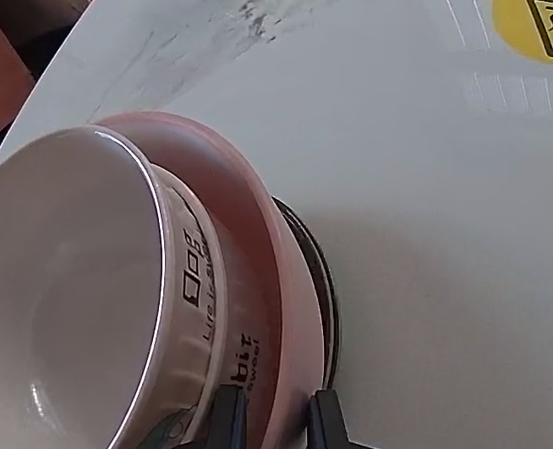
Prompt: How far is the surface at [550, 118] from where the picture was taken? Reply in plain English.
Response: The estimated depth of the surface at [550, 118] from the camera is 237 mm.

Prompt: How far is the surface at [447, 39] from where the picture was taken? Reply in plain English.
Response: The estimated depth of the surface at [447, 39] from the camera is 295 mm.

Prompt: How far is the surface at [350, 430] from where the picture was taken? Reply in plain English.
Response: The estimated depth of the surface at [350, 430] from the camera is 222 mm.

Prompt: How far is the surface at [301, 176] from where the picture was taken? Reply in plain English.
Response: The estimated depth of the surface at [301, 176] from the camera is 305 mm.

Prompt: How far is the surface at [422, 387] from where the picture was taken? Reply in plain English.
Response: The estimated depth of the surface at [422, 387] from the camera is 215 mm.

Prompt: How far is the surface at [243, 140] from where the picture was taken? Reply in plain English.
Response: The estimated depth of the surface at [243, 140] from the camera is 345 mm.

